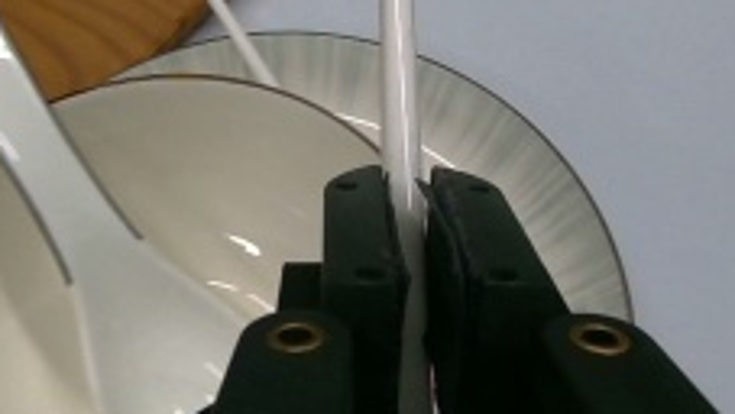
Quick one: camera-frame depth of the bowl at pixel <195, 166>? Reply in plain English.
About 17.1 cm.
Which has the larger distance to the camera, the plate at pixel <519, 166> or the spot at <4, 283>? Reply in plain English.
Looks like the plate at pixel <519, 166>.
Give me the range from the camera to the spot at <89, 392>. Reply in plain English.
Maybe 16.7 cm.
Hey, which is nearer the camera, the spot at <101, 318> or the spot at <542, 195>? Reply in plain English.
The spot at <101, 318>, it seems.
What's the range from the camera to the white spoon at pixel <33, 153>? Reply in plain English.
Roughly 14.9 cm from the viewpoint.
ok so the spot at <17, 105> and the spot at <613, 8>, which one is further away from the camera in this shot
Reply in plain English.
I think the spot at <613, 8>.
